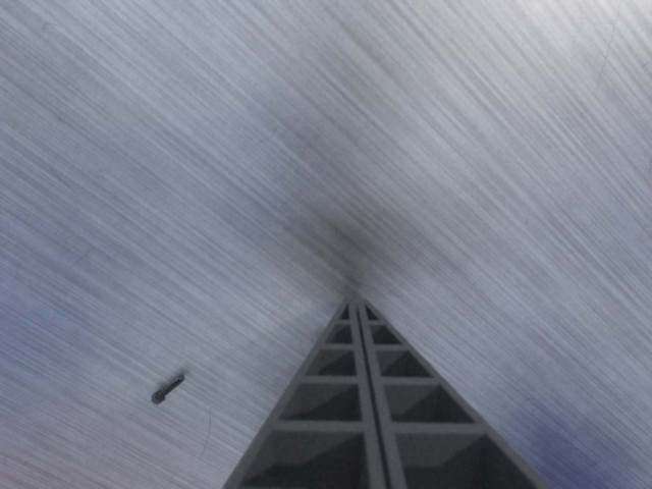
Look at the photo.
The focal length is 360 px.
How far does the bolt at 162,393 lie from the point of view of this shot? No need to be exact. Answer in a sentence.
That's 0.15 meters.
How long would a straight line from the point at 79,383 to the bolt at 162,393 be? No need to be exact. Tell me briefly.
Somewhere around 0.04 meters.
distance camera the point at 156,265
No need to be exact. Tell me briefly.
0.13 meters or so.
